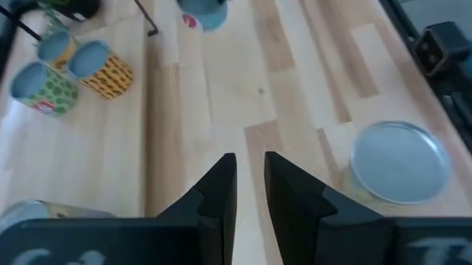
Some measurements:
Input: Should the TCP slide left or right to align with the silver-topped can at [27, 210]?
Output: left
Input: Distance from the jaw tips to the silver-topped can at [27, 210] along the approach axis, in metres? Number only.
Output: 0.10
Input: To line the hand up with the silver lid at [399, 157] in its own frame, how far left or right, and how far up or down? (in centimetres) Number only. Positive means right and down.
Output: (+13, +5)
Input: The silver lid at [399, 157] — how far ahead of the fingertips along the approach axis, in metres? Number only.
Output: 0.09
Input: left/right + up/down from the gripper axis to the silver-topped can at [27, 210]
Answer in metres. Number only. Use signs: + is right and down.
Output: (-0.18, +0.10)
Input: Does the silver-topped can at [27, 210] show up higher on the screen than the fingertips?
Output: no
